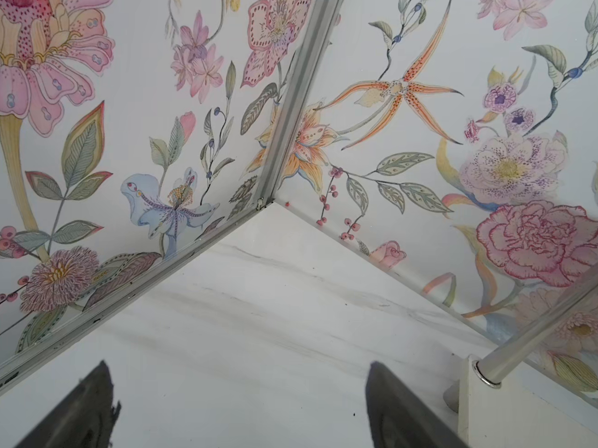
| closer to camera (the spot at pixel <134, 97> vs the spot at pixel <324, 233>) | the spot at pixel <134, 97> |
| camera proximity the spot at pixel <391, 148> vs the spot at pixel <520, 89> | the spot at pixel <520, 89> |
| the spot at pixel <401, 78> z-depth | 54 centimetres |
